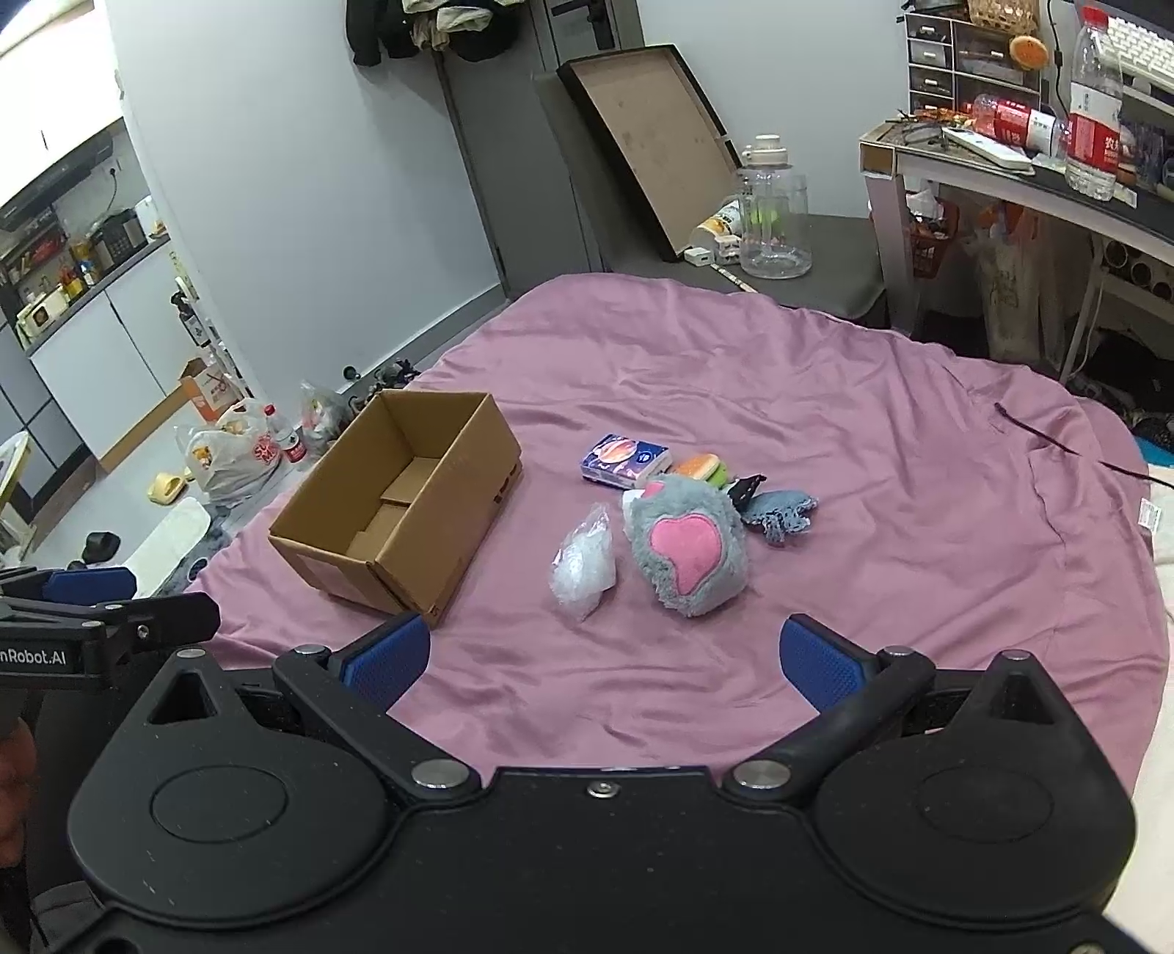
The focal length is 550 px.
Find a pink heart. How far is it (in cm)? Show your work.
Position in the image: (687, 541)
Edges: (671, 517), (707, 575)
Size in pixels = sqrt((707 - 671)**2 + (575 - 517)**2) = 68 px
True size ~ 4.2 cm
Depth = focal length * true size / size in pixels = 550 * 4.2 / 68 = 34.0 cm
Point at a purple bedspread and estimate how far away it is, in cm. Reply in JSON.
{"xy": [960, 538], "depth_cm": 36.2}
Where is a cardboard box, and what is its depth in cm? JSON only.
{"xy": [409, 475], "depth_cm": 55.6}
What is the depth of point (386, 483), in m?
0.545
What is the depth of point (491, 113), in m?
1.305
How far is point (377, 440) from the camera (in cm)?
52.7
